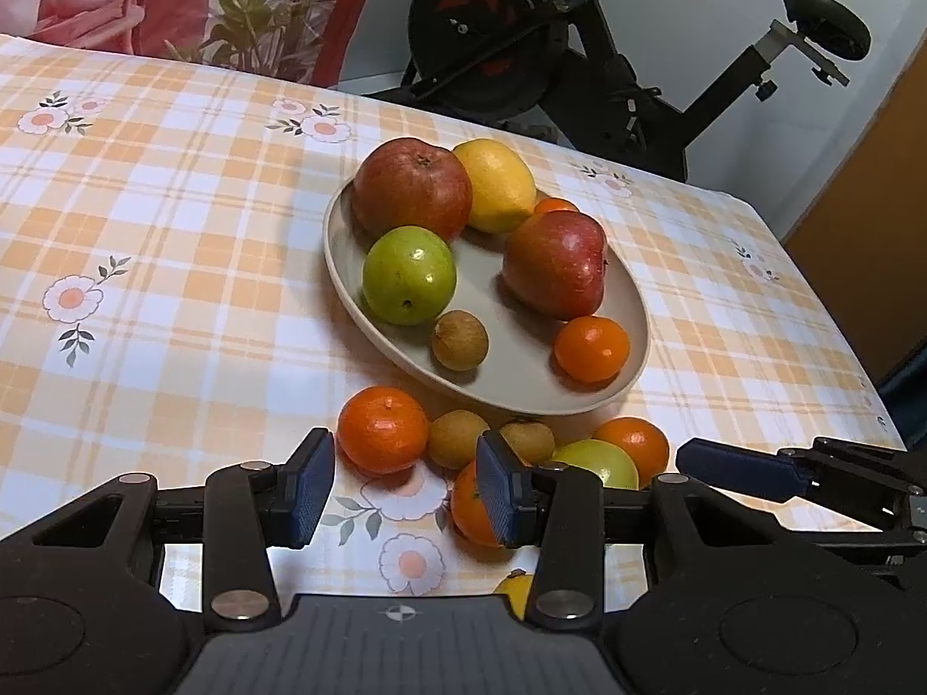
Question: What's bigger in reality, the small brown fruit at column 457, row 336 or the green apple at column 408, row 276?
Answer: The green apple

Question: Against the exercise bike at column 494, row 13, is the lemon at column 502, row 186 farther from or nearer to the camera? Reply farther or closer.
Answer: Closer

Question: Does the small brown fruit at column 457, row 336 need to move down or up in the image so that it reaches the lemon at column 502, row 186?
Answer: Up

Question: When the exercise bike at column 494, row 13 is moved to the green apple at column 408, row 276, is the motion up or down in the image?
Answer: Down

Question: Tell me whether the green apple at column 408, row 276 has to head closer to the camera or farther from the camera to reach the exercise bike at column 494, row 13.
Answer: Farther

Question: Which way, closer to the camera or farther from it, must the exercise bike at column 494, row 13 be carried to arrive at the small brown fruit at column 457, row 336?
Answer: Closer

